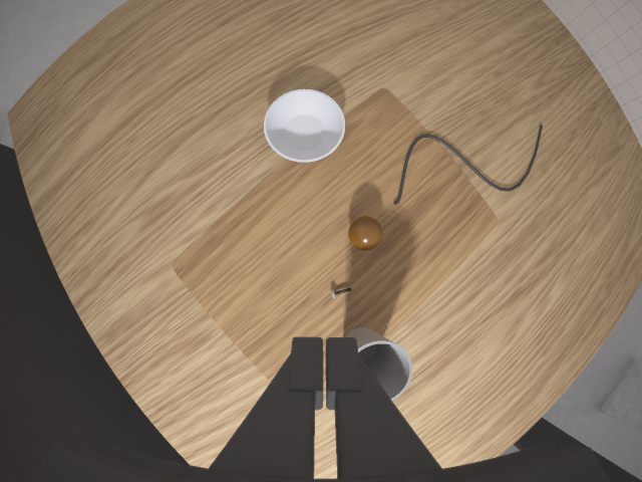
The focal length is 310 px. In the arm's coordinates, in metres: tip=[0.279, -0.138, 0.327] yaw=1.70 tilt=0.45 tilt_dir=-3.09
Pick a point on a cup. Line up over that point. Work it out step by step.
Cup: pixel (384, 360)
Spot straight below the gripper: (310, 280)
Error right in the picture ≈ 0.091 m
Error up in the picture ≈ -0.097 m
Picture right, in the arm's axes = (cos(yaw), sin(yaw)) = (cos(1.70), sin(1.70)) = (-0.129, 0.992)
Picture up, in the arm's axes = (-sin(yaw), cos(yaw)) = (-0.992, -0.129)
Move = error right * picture right + error up * picture up = 0.091 * (-0.129, 0.992) + (-0.097) * (-0.992, -0.129) = (0.084, 0.103) m
Goal = tip + move = (0.279, -0.138) + (0.084, 0.103) = (0.363, -0.035) m
Length of the move = sqrt(0.084^2 + 0.103^2) = 0.133 m
Lined up already (within 0.02 m)? 0.133 >= 0.02, so no
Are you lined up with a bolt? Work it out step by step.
Bolt: pixel (339, 292)
Spot straight below the gripper: (310, 280)
Error right in the picture ≈ 0.036 m
Error up in the picture ≈ -0.015 m
Picture right, in the arm's axes = (cos(yaw), sin(yaw)) = (cos(1.70), sin(1.70)) = (-0.129, 0.992)
Picture up, in the arm's axes = (-sin(yaw), cos(yaw)) = (-0.992, -0.129)
Move = error right * picture right + error up * picture up = 0.036 * (-0.129, 0.992) + (-0.015) * (-0.992, -0.129) = (0.010, 0.038) m
Goal = tip + move = (0.279, -0.138) + (0.010, 0.038) = (0.289, -0.100) m
Length of the move = sqrt(0.010^2 + 0.038^2) = 0.039 m
Lined up (within 0.02 m)? 0.039 >= 0.02, so no
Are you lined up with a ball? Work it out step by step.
Ball: pixel (365, 233)
Spot straight below the gripper: (310, 280)
Error right in the picture ≈ 0.062 m
Error up in the picture ≈ 0.058 m
Picture right, in the arm's axes = (cos(yaw), sin(yaw)) = (cos(1.70), sin(1.70)) = (-0.129, 0.992)
Picture up, in the arm's axes = (-sin(yaw), cos(yaw)) = (-0.992, -0.129)
Move = error right * picture right + error up * picture up = 0.062 * (-0.129, 0.992) + 0.058 * (-0.992, -0.129) = (-0.066, 0.054) m
Goal = tip + move = (0.279, -0.138) + (-0.066, 0.054) = (0.213, -0.084) m
Length of the move = sqrt((-0.066)^2 + 0.054^2) = 0.085 m
Lined up (within 0.02 m)? 0.085 >= 0.02, so no
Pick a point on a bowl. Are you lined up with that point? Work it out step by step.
Bowl: pixel (304, 126)
Spot straight below the gripper: (310, 280)
Error right in the picture ≈ -0.014 m
Error up in the picture ≈ 0.204 m
Picture right, in the arm's axes = (cos(yaw), sin(yaw)) = (cos(1.70), sin(1.70)) = (-0.129, 0.992)
Picture up, in the arm's axes = (-sin(yaw), cos(yaw)) = (-0.992, -0.129)
Move = error right * picture right + error up * picture up = -0.014 * (-0.129, 0.992) + 0.204 * (-0.992, -0.129) = (-0.201, -0.040) m
Goal = tip + move = (0.279, -0.138) + (-0.201, -0.040) = (0.078, -0.178) m
Length of the move = sqrt((-0.201)^2 + (-0.040)^2) = 0.205 m
Lined up (within 0.02 m)? 0.205 >= 0.02, so no
